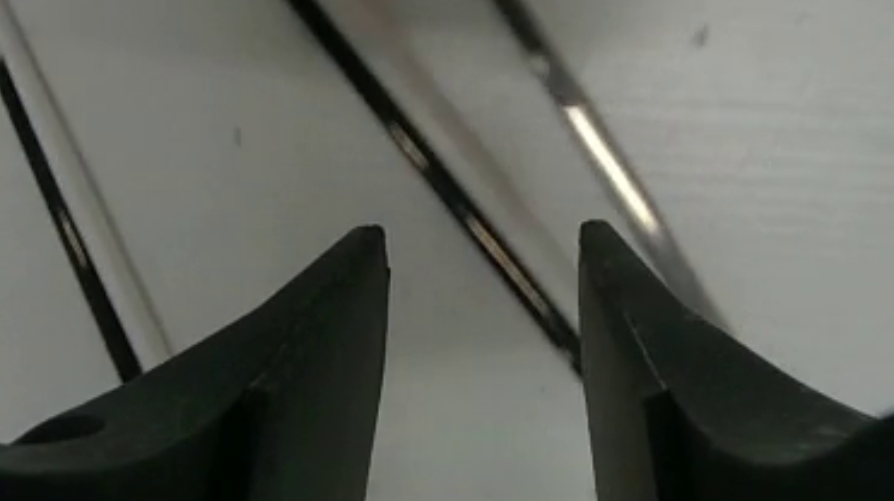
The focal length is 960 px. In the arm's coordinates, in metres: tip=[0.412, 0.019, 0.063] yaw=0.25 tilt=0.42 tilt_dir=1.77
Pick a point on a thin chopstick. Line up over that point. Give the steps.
Thin chopstick: at (406, 136)
Going straight down, the gripper lands at: (483, 138)
Offset right in the image ≈ -0.014 m
Offset up in the image ≈ 0.001 m
Image right, in the arm's axes = (cos(yaw), sin(yaw)) = (cos(0.25), sin(0.25)) = (0.969, 0.247)
Image up, in the arm's axes = (-sin(yaw), cos(yaw)) = (-0.247, 0.969)
Move = offset right × image right + offset up × image up = -0.014 × (0.969, 0.247) + 0.001 × (-0.247, 0.969) = (-0.014, -0.002) m
Goal = tip + move = (0.412, 0.019) + (-0.014, -0.002) = (0.398, 0.017) m
Length of the move = √((-0.014)² + (-0.002)²) = 0.014 m
Lined up already (within 0.02 m)? 0.014 < 0.02, so yes
